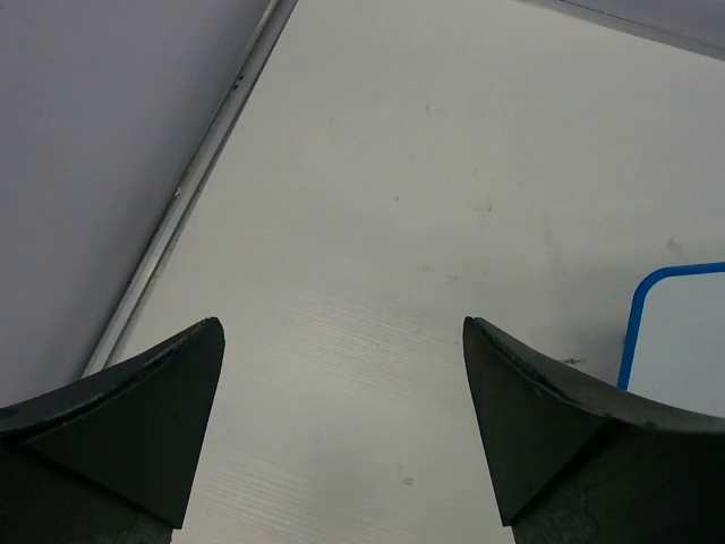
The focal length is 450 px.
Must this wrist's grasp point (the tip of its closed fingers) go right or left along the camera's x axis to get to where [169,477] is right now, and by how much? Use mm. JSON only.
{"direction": "left", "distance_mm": 41}

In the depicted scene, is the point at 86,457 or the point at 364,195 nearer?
the point at 86,457

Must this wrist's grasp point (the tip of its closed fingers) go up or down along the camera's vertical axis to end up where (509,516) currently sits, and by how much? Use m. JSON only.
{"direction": "down", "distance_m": 0.041}

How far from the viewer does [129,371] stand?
0.10 m

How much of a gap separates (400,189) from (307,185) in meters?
0.10

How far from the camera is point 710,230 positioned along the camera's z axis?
0.46 m

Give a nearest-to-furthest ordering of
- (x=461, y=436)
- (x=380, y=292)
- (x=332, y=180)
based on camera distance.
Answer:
1. (x=461, y=436)
2. (x=380, y=292)
3. (x=332, y=180)

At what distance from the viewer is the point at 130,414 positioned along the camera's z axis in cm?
9.0

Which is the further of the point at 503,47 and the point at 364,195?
the point at 503,47

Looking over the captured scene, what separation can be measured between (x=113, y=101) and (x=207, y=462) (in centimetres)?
32.2

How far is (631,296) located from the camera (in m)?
0.44

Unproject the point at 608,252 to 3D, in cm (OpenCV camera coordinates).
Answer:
(25.5, -2.5, 45.3)

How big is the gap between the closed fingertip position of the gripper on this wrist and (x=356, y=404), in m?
0.27

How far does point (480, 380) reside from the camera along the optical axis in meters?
0.13

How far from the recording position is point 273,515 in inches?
14.80

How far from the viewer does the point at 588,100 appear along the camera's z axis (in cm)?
50.7

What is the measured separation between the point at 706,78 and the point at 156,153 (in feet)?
2.07

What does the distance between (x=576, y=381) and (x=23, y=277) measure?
0.40 meters

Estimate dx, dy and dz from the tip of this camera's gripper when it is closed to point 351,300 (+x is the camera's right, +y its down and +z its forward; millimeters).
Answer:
(-3, 6, 283)

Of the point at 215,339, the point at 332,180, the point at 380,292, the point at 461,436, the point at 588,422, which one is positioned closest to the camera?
the point at 588,422

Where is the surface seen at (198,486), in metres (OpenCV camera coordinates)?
(-0.139, 0.181, 0.381)

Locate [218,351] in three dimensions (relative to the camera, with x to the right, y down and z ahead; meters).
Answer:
(-0.046, 0.024, 0.143)

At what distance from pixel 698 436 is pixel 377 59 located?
0.54m

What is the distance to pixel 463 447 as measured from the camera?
1.296 ft

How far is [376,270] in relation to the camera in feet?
1.45

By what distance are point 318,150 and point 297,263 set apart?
13.1cm

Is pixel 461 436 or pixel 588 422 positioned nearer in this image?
pixel 588 422
